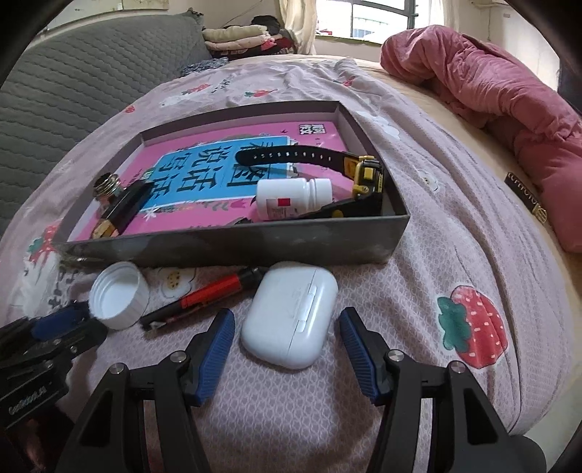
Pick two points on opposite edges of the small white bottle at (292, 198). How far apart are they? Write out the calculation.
Real size ≈ 4.6 cm
Edges: (256, 200), (331, 196)
Size in the image = √((331 − 256)² + (200 − 196)²) = 75 px
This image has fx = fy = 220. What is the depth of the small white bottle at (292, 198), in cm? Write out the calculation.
Distance from the camera = focal length × real size ÷ size in the image = 220 × 4.6 ÷ 75 = 13.5 cm
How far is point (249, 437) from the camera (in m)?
0.081
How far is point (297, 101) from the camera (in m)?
0.242
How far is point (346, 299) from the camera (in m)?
0.125
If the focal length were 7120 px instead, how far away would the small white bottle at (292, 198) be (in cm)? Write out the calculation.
Distance from the camera = focal length × real size ÷ size in the image = 7120 × 4.6 ÷ 75 = 436.7 cm
